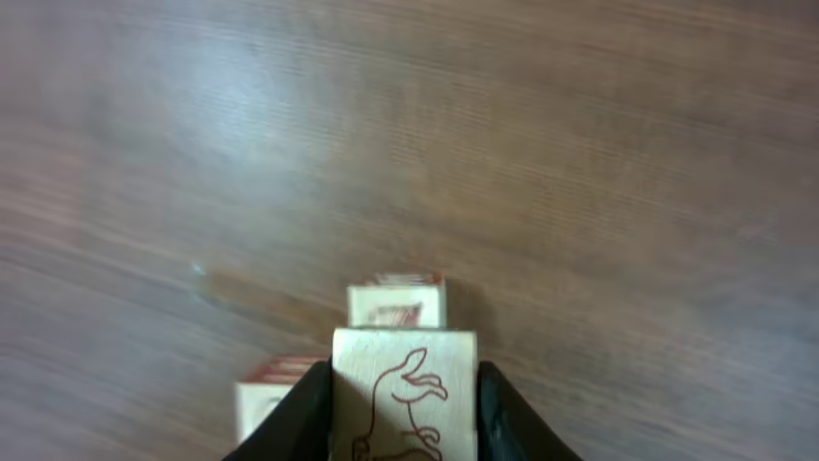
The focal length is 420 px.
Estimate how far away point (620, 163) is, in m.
0.150
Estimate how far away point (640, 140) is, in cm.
14.9
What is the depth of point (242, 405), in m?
0.143
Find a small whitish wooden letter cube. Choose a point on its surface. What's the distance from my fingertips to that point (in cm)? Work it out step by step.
Where the fingertips would meet: at (404, 381), depth ≈ 9.5 cm
Small whitish wooden letter cube: at (405, 370), depth ≈ 8.3 cm
Ahead = object depth − fingertip depth = 8.3 − 9.5 = -1.2 cm
Right of the fingertips ≈ 0.0 cm
Down from the fingertips ≈ -0.6 cm
Distance = √(ahead² + right² + down²) = √((-1.2)² + 0.0² + (-0.6)²) = 1.3 cm
